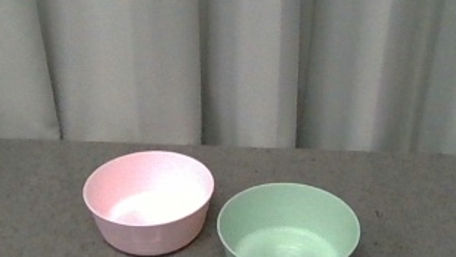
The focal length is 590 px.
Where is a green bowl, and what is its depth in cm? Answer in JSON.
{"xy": [289, 237], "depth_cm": 54.4}
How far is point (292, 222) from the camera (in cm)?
54.8
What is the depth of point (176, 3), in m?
0.629
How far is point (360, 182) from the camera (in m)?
0.639
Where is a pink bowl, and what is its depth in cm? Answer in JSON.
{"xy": [145, 197], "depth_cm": 60.1}
